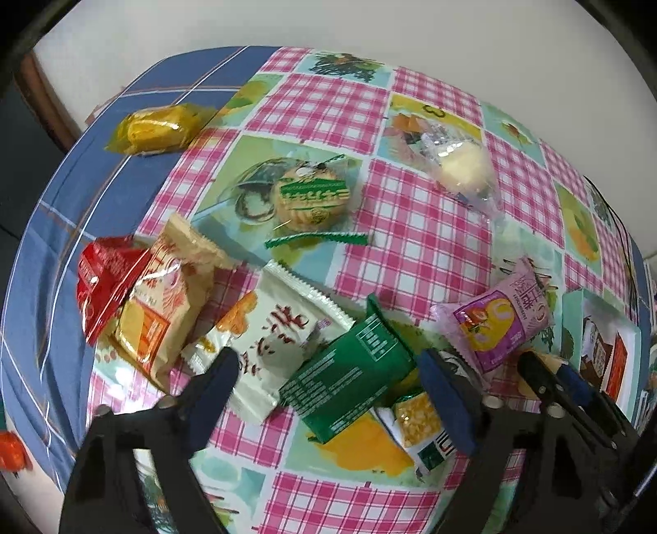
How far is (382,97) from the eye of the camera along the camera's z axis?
0.223 metres

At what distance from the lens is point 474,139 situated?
16.2 centimetres

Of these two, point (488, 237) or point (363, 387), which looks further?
point (488, 237)

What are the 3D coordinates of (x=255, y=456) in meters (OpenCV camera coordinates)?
(-0.047, 0.114, 0.130)

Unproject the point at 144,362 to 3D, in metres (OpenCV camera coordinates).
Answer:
(-0.108, 0.048, 0.116)

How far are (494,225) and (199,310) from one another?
0.248 m

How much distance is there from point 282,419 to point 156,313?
0.331 ft

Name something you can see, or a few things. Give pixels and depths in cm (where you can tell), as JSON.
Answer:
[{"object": "red pack", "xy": [102, 279]}, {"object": "corn-print pack", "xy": [423, 427], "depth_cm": 12.0}, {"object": "clear-wrapped bun", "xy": [464, 169]}, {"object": "green pack", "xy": [348, 382], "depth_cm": 12.5}, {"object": "round green-label cake", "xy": [312, 196], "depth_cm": 16.0}, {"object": "yellow pack", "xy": [152, 127], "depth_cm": 15.9}]

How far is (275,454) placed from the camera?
0.132 metres

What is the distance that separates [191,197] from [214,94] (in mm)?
164

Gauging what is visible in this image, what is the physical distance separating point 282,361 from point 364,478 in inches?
3.98

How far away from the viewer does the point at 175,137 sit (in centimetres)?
17.3

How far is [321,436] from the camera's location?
116 millimetres

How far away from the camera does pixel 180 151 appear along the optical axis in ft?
0.629

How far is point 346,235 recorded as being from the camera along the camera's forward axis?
166 millimetres

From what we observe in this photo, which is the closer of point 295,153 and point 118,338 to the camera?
point 118,338

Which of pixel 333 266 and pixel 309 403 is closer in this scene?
pixel 309 403

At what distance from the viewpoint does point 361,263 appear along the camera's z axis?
172mm
